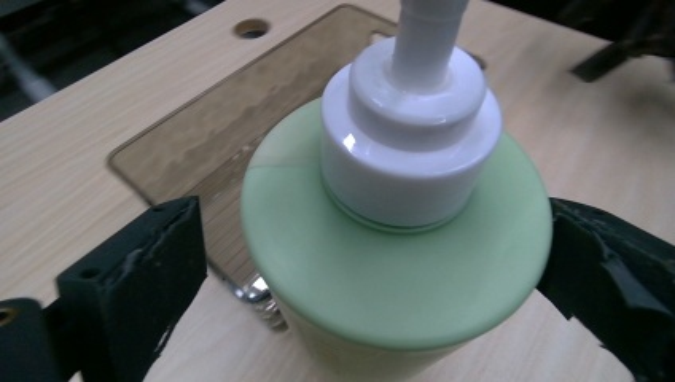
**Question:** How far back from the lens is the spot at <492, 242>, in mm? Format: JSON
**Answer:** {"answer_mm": 80}

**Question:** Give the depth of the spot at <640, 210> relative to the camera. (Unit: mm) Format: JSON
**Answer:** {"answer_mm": 290}

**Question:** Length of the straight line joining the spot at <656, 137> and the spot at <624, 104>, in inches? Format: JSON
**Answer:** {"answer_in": 2.0}

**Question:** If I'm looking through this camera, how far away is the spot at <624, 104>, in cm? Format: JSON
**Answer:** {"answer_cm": 36.5}

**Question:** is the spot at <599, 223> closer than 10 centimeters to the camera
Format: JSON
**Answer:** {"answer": true}

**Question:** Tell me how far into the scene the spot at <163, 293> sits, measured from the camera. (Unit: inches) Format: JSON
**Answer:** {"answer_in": 2.8}

